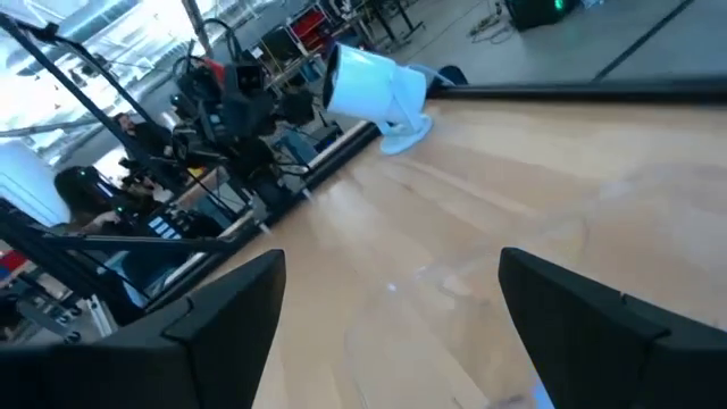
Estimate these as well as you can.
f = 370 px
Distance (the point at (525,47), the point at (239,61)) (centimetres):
314
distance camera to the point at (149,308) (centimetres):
72
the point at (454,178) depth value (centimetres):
45
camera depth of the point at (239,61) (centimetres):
55
